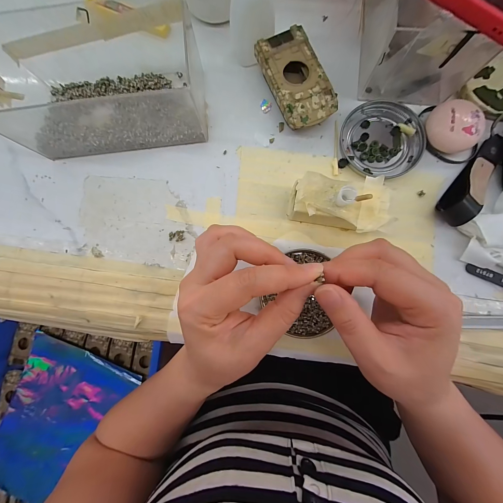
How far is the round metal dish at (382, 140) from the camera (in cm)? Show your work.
Endpoints: (339, 139), (426, 139)
True size ≈ 8.7 cm
Size in the image = 426 - 339 = 87 px
Focal length ≈ 230 px
Distance from the camera = focal length × true size / size in the image = 230 × 8.7 / 87 = 23.0 cm
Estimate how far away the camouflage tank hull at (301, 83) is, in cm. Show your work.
Endpoints: (274, 35), (318, 123)
True size ≈ 10.0 cm
Size in the image = √((318 - 274)² + (123 - 35)²) = 98 px
Distance from the camera = focal length × true size / size in the image = 230 × 10.0 / 98 = 23.5 cm
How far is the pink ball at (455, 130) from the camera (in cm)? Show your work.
Endpoints: (425, 126), (485, 126)
True size ≈ 5.8 cm
Size in the image = 485 - 425 = 60 px
Distance from the camera = focal length × true size / size in the image = 230 × 5.8 / 60 = 22.2 cm
